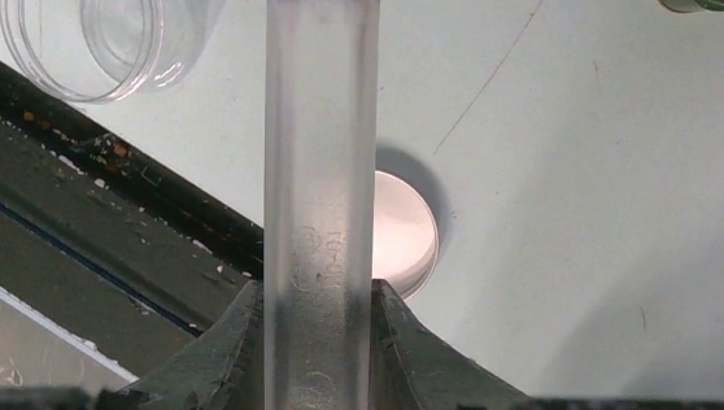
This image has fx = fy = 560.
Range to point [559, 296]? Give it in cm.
32.3
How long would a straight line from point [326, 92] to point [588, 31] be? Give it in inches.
9.0
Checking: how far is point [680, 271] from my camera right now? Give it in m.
0.308
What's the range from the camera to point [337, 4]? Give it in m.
0.096
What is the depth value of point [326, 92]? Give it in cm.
9.9
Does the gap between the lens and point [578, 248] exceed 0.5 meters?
nope
